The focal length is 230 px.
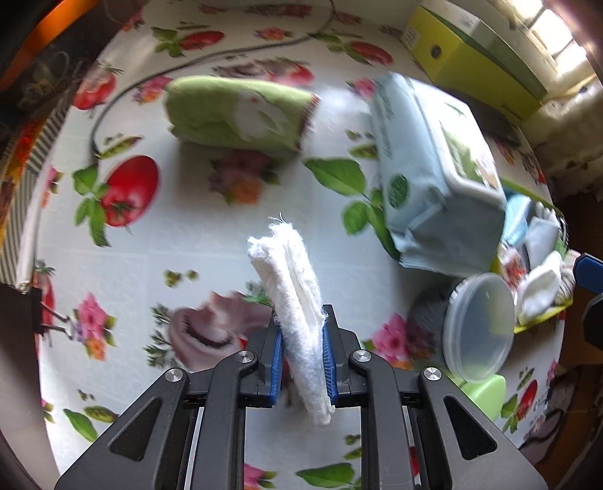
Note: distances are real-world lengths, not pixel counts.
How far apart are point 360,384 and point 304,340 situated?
32mm

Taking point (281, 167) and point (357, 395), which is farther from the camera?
point (281, 167)

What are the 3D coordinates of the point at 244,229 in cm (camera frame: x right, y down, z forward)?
(-3.8, -1.6, 15.7)

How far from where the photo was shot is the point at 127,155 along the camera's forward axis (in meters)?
0.156

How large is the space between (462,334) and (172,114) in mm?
237

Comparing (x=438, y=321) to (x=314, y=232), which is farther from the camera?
(x=314, y=232)

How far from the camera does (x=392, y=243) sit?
16.7 cm

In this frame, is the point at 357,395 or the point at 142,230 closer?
the point at 357,395

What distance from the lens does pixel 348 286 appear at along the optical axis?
157 mm

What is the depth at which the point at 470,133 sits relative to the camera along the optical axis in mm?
124

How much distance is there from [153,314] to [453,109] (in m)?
0.280

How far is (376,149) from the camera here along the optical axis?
184 mm

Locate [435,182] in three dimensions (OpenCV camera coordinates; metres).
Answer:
(0.081, -0.042, 0.116)

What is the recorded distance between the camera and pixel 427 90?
134mm

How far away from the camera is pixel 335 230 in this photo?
16.4 cm

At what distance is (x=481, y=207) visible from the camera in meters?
0.118

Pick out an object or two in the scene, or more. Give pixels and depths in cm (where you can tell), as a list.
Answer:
- window (557, 41)
- white cloth (292, 286): 9.4 cm

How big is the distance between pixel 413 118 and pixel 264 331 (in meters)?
0.163
